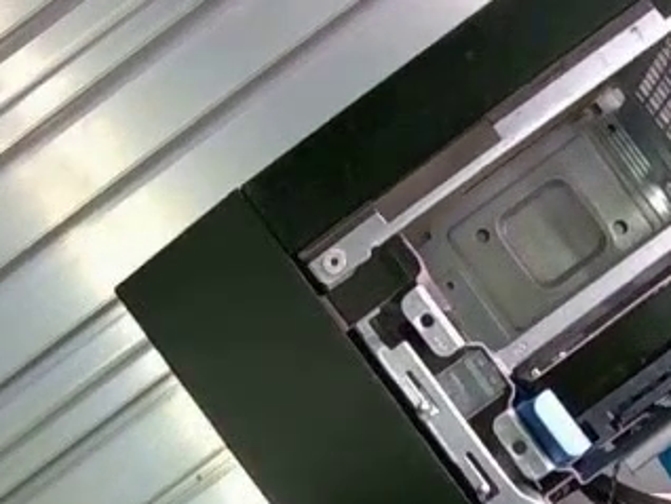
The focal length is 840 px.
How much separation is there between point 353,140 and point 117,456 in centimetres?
23.7

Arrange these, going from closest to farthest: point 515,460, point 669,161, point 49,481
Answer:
point 515,460 → point 669,161 → point 49,481

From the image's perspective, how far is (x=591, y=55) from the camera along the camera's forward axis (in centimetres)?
18.5

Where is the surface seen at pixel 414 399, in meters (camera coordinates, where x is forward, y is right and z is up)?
(0.181, 0.017, -0.032)

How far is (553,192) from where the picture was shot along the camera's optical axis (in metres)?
0.35

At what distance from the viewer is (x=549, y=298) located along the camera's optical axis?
13.39 inches

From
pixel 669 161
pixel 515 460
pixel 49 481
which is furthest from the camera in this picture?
pixel 49 481

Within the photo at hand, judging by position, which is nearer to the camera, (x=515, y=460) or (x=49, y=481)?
(x=515, y=460)

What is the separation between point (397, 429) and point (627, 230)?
0.654 ft

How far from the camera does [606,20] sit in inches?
7.08

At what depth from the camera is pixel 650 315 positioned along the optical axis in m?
0.19

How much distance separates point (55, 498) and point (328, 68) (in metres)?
0.22

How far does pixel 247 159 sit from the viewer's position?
37.6 cm

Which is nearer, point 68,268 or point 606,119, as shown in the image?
point 606,119

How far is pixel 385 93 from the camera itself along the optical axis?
185 mm

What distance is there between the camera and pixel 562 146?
0.35 meters

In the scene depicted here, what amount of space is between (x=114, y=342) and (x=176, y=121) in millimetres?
99

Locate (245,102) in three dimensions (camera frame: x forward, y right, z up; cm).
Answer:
(37.9, -3.7, 6.3)

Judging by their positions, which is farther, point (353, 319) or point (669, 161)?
point (669, 161)

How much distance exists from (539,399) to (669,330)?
0.122 feet

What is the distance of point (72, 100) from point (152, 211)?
0.197 feet

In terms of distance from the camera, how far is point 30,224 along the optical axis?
38.9cm

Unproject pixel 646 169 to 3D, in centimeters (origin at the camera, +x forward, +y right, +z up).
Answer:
(34.0, 13.0, 3.5)
